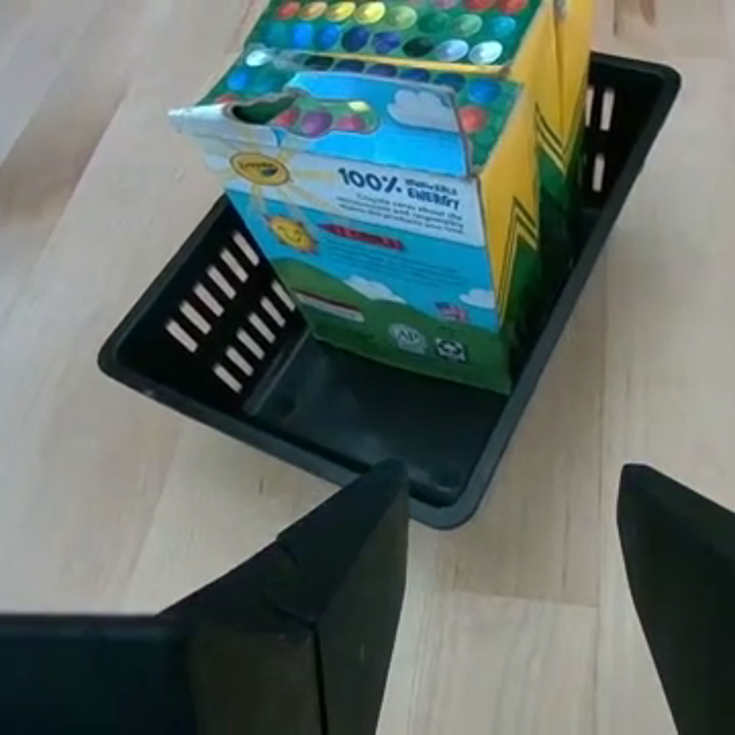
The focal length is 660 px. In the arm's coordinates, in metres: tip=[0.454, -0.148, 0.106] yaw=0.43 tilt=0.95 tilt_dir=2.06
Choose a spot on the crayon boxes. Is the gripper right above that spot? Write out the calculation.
Crayon boxes: at (403, 186)
Going straight down, the gripper lands at: (511, 625)
Error right in the picture ≈ -0.019 m
Error up in the picture ≈ 0.065 m
Picture right, in the arm's axes = (cos(yaw), sin(yaw)) = (cos(0.43), sin(0.43)) = (0.909, 0.417)
Picture up, in the arm's axes = (-sin(yaw), cos(yaw)) = (-0.417, 0.909)
Move = error right * picture right + error up * picture up = -0.019 * (0.909, 0.417) + 0.065 * (-0.417, 0.909) = (-0.044, 0.051) m
New position = tip + move = (0.454, -0.148) + (-0.044, 0.051) = (0.410, -0.097) m
Distance to move = sqrt((-0.044)^2 + 0.051^2) = 0.067 m
Lined up (within 0.02 m)? 0.067 >= 0.02, so no
